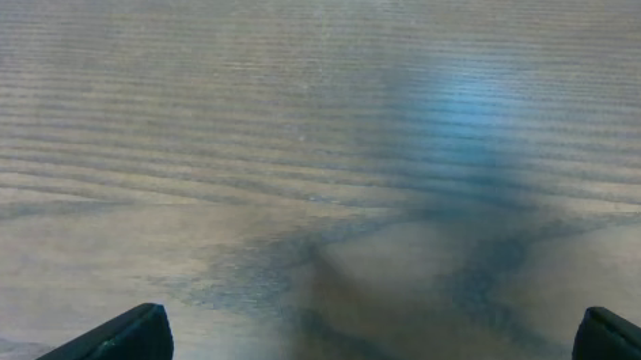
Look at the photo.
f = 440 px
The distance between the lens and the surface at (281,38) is 24.5 cm.
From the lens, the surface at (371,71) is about 22.9 cm away.
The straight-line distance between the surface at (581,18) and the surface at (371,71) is 12.2 cm.
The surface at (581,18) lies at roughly 22.7 cm from the camera.
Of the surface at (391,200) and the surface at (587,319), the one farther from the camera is the surface at (391,200).
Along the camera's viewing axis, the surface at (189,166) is 21.9 cm out.
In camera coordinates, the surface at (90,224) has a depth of 21.3 cm.
